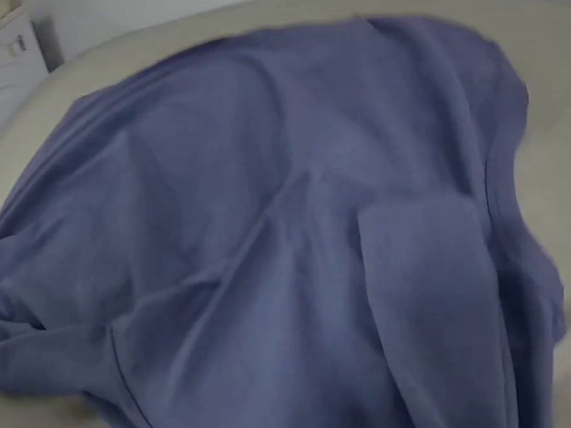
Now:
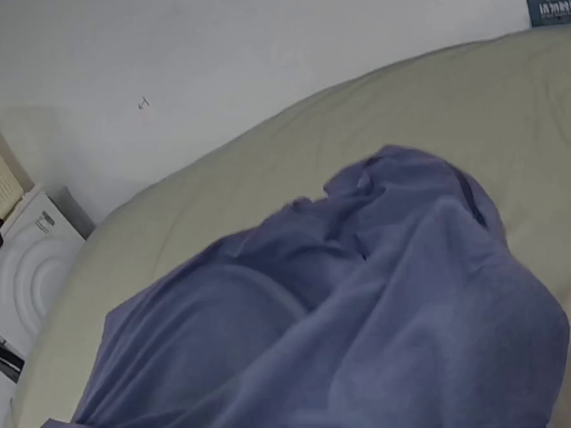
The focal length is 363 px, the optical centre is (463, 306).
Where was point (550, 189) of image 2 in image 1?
out of view
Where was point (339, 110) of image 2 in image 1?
[365, 0]
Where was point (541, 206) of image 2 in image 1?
out of view
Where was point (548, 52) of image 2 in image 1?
out of view
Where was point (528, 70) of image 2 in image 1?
out of view
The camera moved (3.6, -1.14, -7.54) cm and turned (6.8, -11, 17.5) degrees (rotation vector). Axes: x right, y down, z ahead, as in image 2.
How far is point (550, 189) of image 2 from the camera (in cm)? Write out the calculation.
In image 1: out of view, so can't triangulate
Depth ≈ 31.2 cm
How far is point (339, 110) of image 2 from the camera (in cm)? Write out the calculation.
In image 1: (365, 0)
Lens distortion: too large to triangulate
Depth ≈ 62.4 cm
